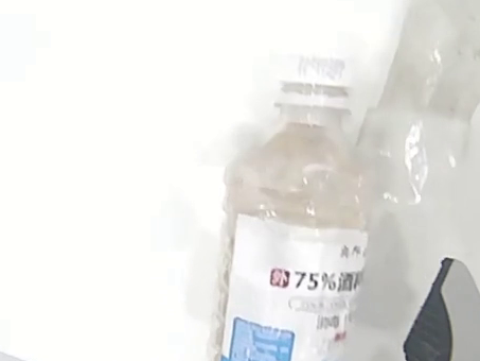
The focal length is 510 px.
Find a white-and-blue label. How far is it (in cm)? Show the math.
Position in the image: (292, 279)
Edges: (226, 317), (345, 333)
Apparent size = √((345 - 226)² + (333 - 317)²) = 120 px
True size ≈ 5.0 cm
Depth = focal length · true size / apparent size = 510 · 5.0 / 120 = 21.2 cm
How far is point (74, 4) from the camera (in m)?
0.240
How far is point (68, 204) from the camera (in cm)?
26.9
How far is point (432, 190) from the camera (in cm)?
24.3
